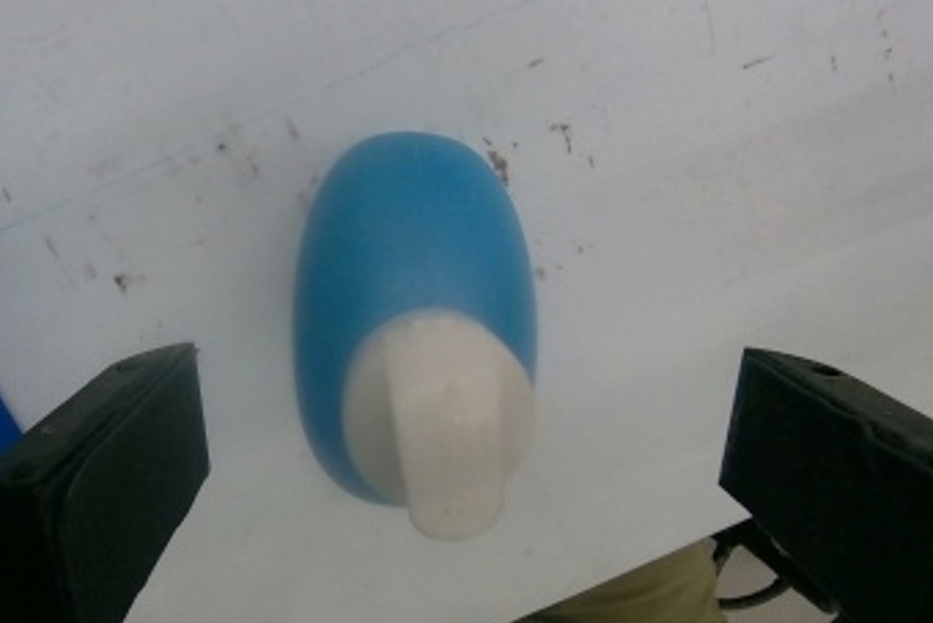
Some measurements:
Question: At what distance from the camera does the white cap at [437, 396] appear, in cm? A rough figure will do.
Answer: 9 cm

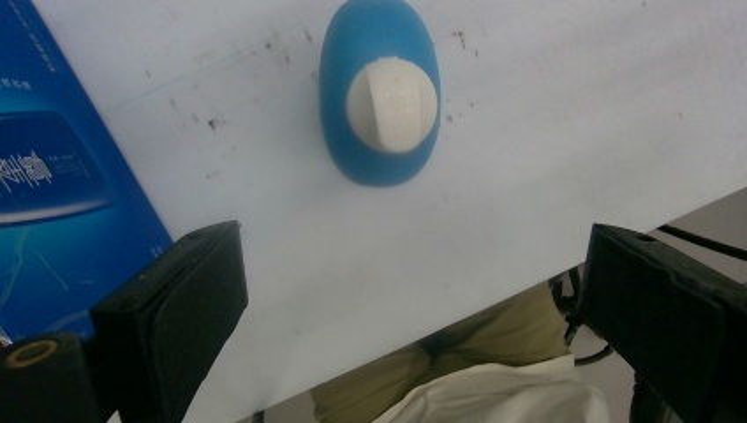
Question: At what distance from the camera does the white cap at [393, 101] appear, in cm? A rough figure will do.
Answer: 13 cm

